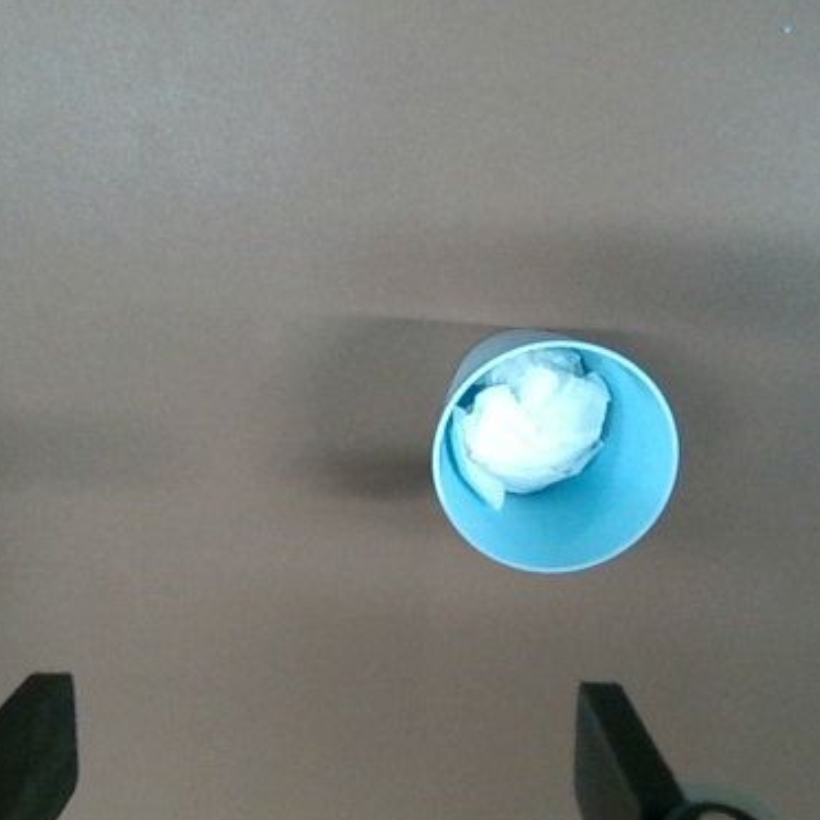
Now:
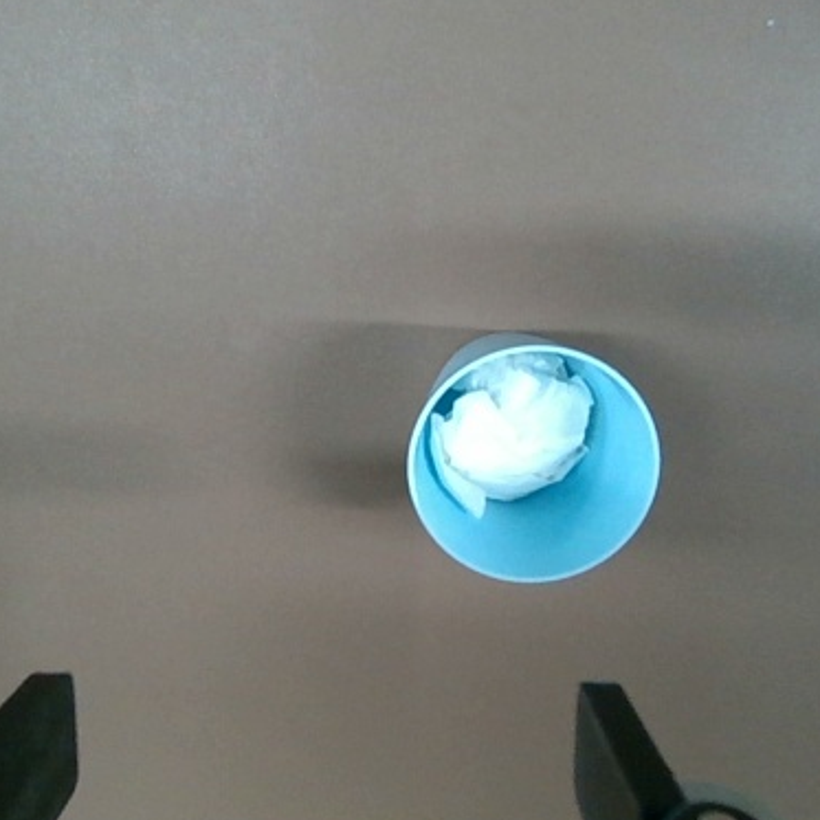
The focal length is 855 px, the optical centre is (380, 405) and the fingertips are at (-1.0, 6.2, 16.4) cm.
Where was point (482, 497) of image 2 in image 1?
[501, 490]
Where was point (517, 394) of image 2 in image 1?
[537, 389]
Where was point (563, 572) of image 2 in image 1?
[580, 563]
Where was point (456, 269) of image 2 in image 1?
[475, 266]
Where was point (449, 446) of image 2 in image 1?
[470, 439]
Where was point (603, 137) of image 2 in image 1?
[622, 139]
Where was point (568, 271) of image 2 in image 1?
[585, 270]
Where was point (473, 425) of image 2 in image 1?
[494, 419]
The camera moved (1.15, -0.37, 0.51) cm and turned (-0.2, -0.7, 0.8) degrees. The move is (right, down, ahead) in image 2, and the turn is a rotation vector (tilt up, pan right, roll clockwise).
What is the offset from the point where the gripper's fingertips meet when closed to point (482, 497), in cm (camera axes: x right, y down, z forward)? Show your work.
In image 1: (501, 490)
Lens distortion: small
Corrected for the turn = (501, 490) rotated by (0.2, 0.7, -0.8) degrees = (513, 485)
Disparity in x = 513 - 482 = 31 px
Pixels from centre = 513 - 380 = 133 px
Depth = (focal length * move right - pixels from centre * move ahead) / disparity = (855 * 1.15 - 133 * 0.51) / 31 = (983.25 - 67.83) / 31 = 915.42 / 31 = 29.5 cm
Right of the camera = (x - centre x) * depth / focal length = (482 - 380) * 29.5 / 855 = 3.5 cm
Down from the camera = (y - centre y) * depth / focal length = (497 - 405) * 29.5 / 855 = 3.2 cm
Offset = (right, down, depth) - fingertips = (3.5, 3.2, 29.5) - (-1.0, 6.2, 16.4) = (4.5, -3.0, 13.1) cm
If I closed now, would that point be between the fingertips? no
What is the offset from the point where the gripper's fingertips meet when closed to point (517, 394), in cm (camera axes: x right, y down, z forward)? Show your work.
In image 1: (537, 389)
Lens distortion: small
Corrected for the turn = (537, 389) rotated by (0.2, 0.7, -0.8) degrees = (548, 384)
Disparity in x = 548 - 517 = 31 px
Pixels from centre = 548 - 380 = 168 px
Depth = (focal length * move right - pixels from centre * move ahead) / disparity = (855 * 1.15 - 168 * 0.51) / 31 = (983.25 - 85.68) / 31 = 897.57 / 31 = 29.0 cm
Right of the camera = (x - centre x) * depth / focal length = (517 - 380) * 29.0 / 855 = 4.6 cm
Down from the camera = (y - centre y) * depth / focal length = (394 - 405) * 29.0 / 855 = -0.4 cm
Offset = (right, down, depth) - fingertips = (4.6, -0.4, 29.0) - (-1.0, 6.2, 16.4) = (5.6, -6.6, 12.6) cm
If I closed now, would that point be between the fingertips? no
